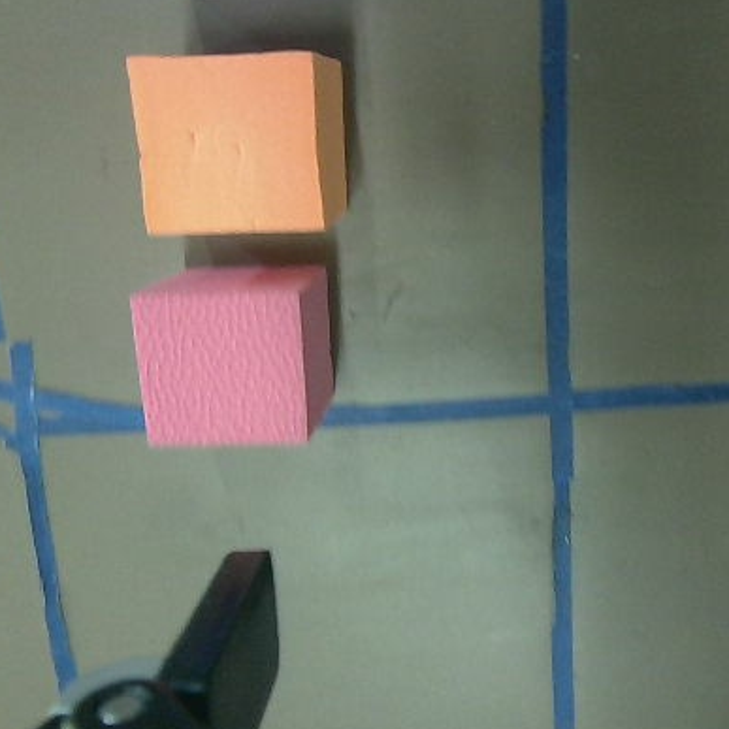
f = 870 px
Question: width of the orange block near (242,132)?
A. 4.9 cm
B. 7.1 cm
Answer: B.

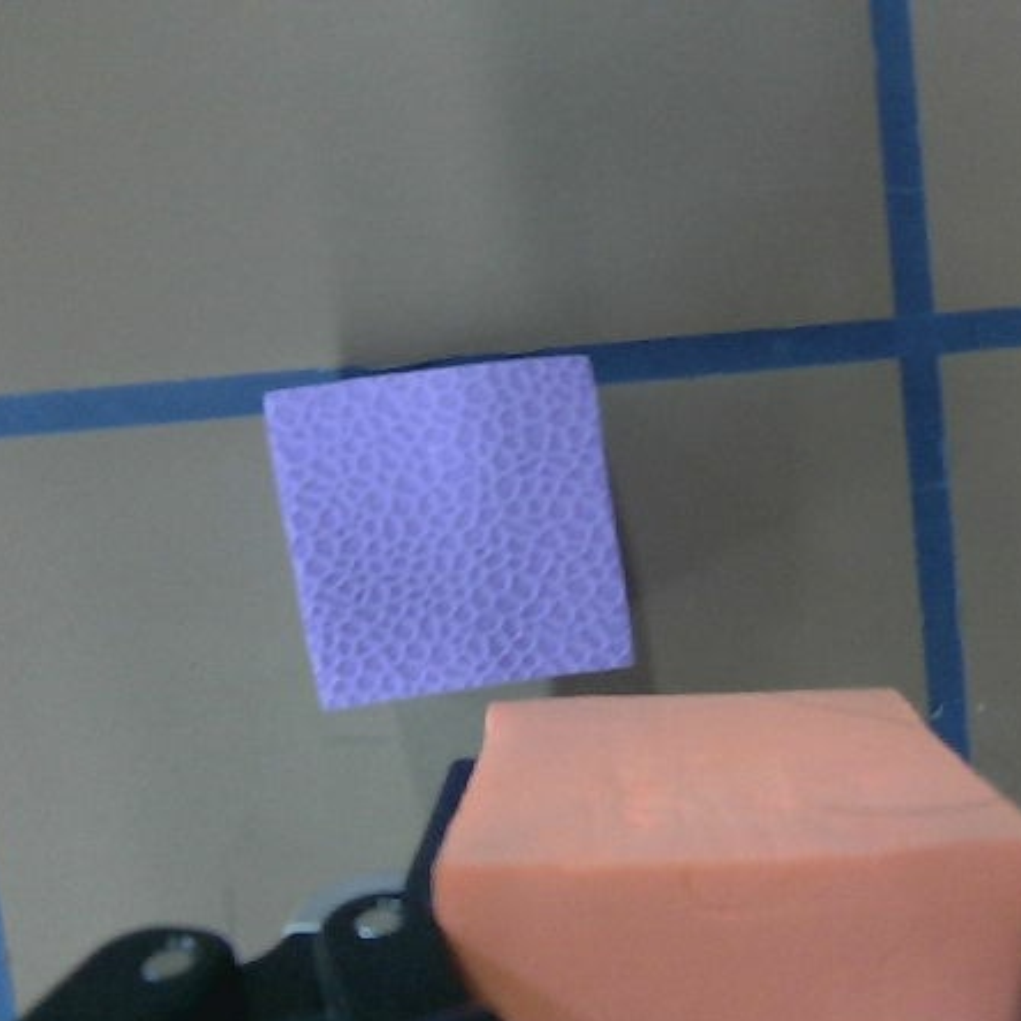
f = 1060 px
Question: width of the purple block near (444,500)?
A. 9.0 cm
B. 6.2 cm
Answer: B.

